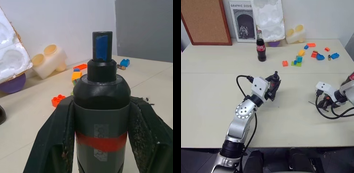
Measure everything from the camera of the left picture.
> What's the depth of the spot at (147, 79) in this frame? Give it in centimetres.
Depth: 44.1 centimetres.
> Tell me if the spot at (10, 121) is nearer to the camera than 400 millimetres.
Yes.
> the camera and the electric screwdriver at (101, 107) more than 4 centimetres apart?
Yes.
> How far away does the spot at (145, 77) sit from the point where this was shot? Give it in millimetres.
Close to 456 millimetres.
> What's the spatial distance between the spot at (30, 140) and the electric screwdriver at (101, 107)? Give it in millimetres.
Best guess: 232 millimetres.
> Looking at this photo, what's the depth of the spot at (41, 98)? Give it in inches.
Roughly 16.3 inches.
